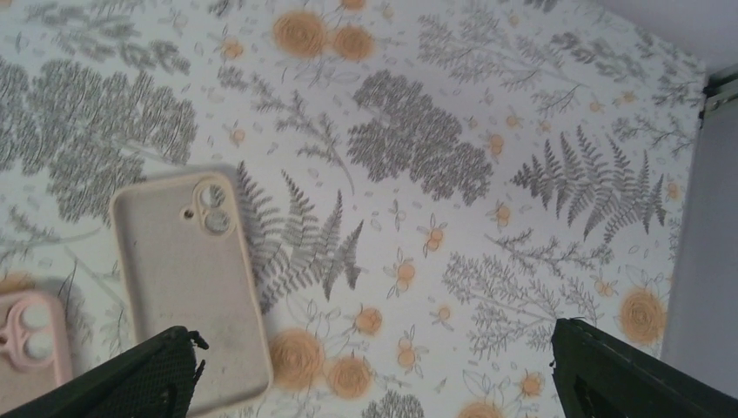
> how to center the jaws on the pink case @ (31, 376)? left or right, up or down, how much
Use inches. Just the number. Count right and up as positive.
-8.0, -4.3
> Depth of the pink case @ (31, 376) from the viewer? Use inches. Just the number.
8.6
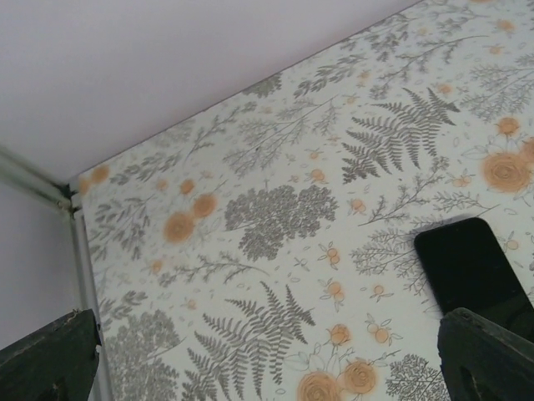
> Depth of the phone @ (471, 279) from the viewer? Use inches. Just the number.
13.0
